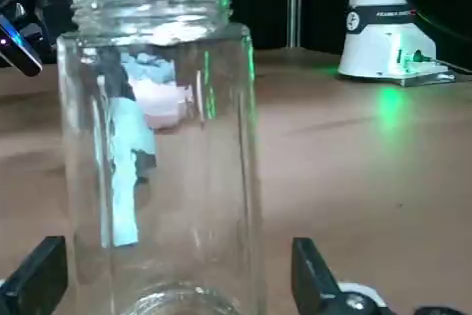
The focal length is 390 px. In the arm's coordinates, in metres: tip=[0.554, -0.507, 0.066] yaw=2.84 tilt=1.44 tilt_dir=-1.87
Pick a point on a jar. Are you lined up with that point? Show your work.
Jar: at (156, 160)
Spot straight below the gripper: (181, 242)
Gap right in the image ≈ -0.004 m
Gap up in the image ≈ -0.023 m, ignoring height (the point only appears above the landing spot because of the viewpoint)
Image right, in the arm's axes = (cos(yaw), sin(yaw)) = (cos(2.84), sin(2.84)) = (-0.955, 0.297)
Image up, in the arm's axes = (-sin(yaw), cos(yaw)) = (-0.297, -0.955)
Move = gap right × image right + gap up × image up = -0.004 × (-0.955, 0.297) + (-0.023) × (-0.297, -0.955) = (0.011, 0.021) m
New position = tip + move = (0.554, -0.507) + (0.011, 0.021) = (0.565, -0.486) m
Length of the move = √(0.011² + 0.021²) = 0.024 m
Lined up (within 0.02 m)? 0.024 ≥ 0.02, so no
